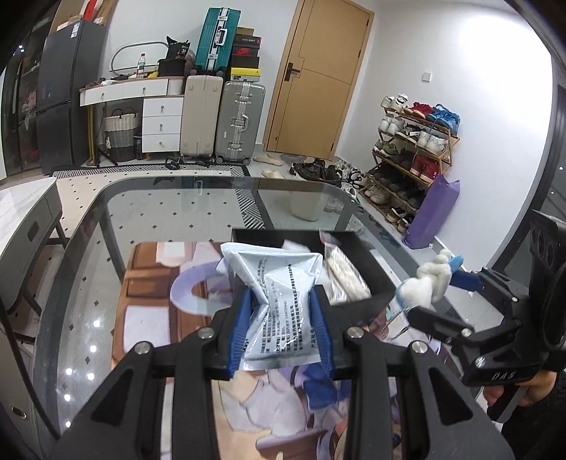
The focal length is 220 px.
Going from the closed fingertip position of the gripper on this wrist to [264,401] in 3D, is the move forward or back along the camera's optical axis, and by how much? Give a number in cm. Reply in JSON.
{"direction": "forward", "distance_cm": 3.3}

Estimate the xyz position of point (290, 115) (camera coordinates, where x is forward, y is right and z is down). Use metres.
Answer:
(2.167, 0.098, -1.333)

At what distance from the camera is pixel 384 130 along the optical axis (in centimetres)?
150.5

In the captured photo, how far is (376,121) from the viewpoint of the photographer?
6.396 feet

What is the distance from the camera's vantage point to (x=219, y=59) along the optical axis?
4.098 ft

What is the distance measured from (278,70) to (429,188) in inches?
72.23

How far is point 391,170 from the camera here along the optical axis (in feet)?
5.52

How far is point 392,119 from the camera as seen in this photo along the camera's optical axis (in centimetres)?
143.4

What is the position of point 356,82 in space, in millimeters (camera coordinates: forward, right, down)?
(2043, 907, -1850)

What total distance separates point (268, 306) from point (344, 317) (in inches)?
1.89

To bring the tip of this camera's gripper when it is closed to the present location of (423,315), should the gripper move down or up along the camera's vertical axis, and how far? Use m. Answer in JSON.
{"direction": "down", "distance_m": 0.023}

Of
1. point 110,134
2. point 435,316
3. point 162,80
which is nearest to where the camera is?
point 435,316

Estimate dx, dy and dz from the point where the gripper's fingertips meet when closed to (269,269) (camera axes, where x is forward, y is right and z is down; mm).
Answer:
(6, -8, -13)

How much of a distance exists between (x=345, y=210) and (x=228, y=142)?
4.690 feet

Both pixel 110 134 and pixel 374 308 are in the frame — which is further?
pixel 110 134

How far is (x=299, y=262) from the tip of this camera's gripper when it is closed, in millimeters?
26

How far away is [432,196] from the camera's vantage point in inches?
47.07

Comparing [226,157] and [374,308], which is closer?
[374,308]

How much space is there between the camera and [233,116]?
1560 mm

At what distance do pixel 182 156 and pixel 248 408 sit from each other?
192.2 centimetres

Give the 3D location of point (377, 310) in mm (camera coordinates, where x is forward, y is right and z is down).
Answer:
(238, 118, 93)

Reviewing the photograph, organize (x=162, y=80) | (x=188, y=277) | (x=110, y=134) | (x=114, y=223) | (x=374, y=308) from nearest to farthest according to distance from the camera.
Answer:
(x=374, y=308) → (x=188, y=277) → (x=114, y=223) → (x=162, y=80) → (x=110, y=134)

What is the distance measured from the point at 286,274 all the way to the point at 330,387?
0.15 metres

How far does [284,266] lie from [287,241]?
0.14 metres

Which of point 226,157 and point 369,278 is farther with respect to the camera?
point 226,157

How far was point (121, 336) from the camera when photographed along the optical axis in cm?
17.1

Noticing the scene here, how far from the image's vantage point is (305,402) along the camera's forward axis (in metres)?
0.17
